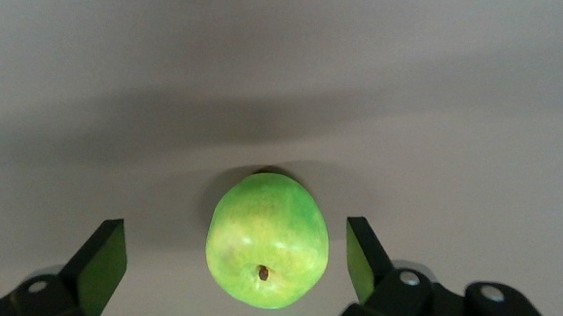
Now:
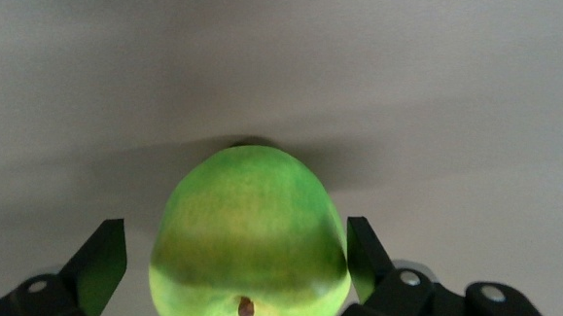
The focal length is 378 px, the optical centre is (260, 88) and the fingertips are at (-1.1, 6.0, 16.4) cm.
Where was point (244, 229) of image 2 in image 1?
[261, 226]
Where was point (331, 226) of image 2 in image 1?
[314, 225]
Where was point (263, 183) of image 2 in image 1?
[274, 199]
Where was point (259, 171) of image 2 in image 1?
[271, 192]
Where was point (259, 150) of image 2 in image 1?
[272, 177]
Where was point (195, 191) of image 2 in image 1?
[233, 203]
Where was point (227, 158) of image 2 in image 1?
[252, 182]
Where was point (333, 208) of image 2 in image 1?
[318, 215]
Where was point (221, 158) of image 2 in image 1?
[248, 182]
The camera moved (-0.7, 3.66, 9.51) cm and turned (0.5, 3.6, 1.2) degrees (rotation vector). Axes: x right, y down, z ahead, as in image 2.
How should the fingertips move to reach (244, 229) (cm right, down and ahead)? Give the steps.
In image 1: (261, 226)
Lens distortion: small
Corrected for the turn = (261, 226) rotated by (-0.5, -3.6, -1.2) degrees = (240, 230)
Parallax in x = 240 - 244 = -4 px, too small to triangulate
Depth by eye ≈ 13.1 cm
Right of the camera = (x - centre x) * depth / focal length = (244 - 260) * 13.1 / 378 = -0.6 cm
Down from the camera = (y - centre y) * depth / focal length = (229 - 88) * 13.1 / 378 = 4.9 cm
Offset = (right, down, depth) - fingertips = (-0.6, 4.9, 13.1) - (-1.1, 6.0, 16.4) = (0.5, -1.1, -3.3) cm
Between the fingers? maybe
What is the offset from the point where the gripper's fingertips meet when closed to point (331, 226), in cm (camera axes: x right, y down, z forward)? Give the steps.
In image 1: (314, 225)
Lens distortion: small
Corrected for the turn = (314, 225) rotated by (-0.5, -3.6, -1.2) degrees = (293, 227)
Parallax in x = 293 - 331 = -38 px
Pixels from centre = 293 - 260 = 33 px
Depth = (focal length * move right - pixels from centre * move ahead) / parallax = (378 * (-0.7) - 33 * 9.51) / (-38) = (-264.6 - 313.83) / (-38) = -578.43 / (-38) = 15.2 cm
Right of the camera = (x - centre x) * depth / focal length = (331 - 260) * 15.2 / 378 = 2.9 cm
Down from the camera = (y - centre y) * depth / focal length = (226 - 88) * 15.2 / 378 = 5.5 cm
Offset = (right, down, depth) - fingertips = (2.9, 5.5, 15.2) - (-1.1, 6.0, 16.4) = (4.0, -0.5, -1.2) cm
Between the fingers? maybe
